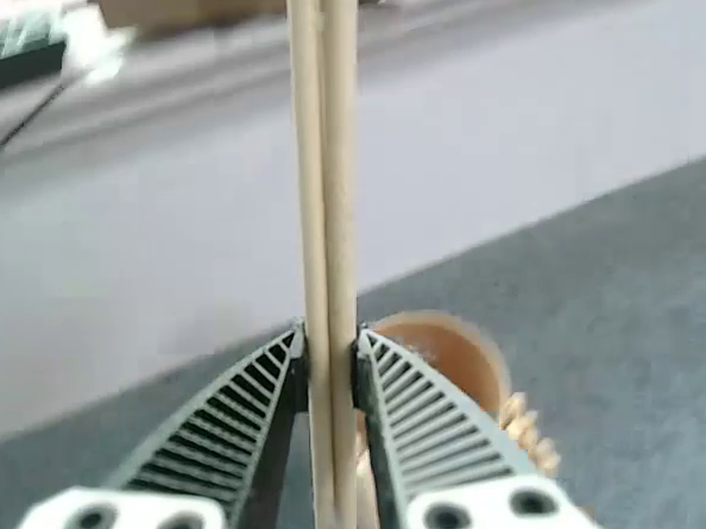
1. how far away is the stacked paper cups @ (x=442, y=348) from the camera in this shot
256 mm or so.
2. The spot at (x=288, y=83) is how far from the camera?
Its depth is about 384 mm.
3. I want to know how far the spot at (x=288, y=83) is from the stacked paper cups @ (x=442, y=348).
Close to 231 mm.
